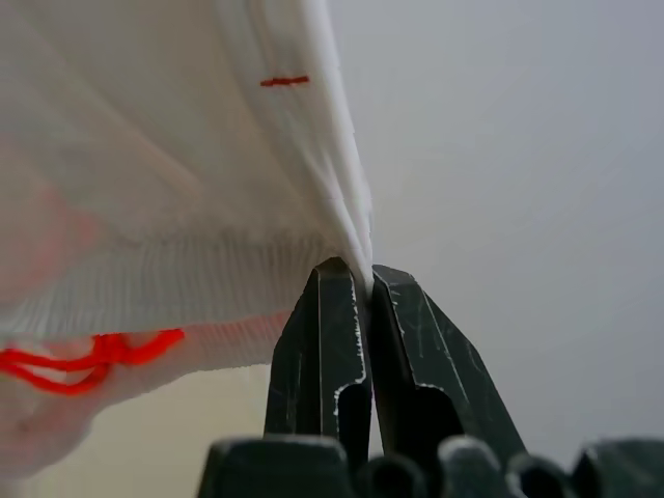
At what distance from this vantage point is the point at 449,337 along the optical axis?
0.067m

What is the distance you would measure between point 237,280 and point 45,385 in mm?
99

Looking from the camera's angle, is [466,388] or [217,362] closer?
[466,388]

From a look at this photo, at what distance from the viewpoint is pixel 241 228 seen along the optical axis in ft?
0.356

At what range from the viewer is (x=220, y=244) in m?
0.112

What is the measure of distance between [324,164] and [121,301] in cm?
8.3

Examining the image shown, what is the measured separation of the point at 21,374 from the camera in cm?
14.7

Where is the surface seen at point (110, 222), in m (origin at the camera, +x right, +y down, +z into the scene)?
(-0.063, -0.008, 0.118)

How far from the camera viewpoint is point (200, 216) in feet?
0.364

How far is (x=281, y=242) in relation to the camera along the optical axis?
103 mm

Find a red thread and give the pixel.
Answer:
(104, 354)

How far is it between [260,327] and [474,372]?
0.233 ft

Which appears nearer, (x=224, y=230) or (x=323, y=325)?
(x=323, y=325)

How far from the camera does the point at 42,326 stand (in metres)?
0.128

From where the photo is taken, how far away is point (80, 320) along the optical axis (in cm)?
12.5

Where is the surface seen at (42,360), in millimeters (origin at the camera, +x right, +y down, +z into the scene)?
(-99, 39, 141)
